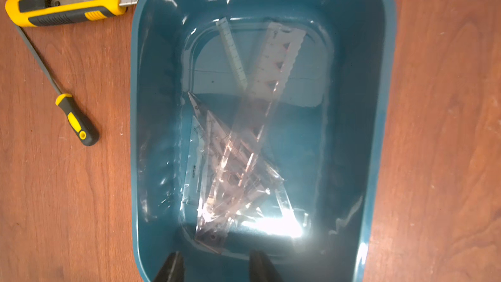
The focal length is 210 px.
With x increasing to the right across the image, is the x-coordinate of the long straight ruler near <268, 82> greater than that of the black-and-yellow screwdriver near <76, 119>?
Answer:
Yes
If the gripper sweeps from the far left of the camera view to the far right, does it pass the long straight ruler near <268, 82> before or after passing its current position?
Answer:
After
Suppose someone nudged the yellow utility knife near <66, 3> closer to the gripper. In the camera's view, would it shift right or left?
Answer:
Right
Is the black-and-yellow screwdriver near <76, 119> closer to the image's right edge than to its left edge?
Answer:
No
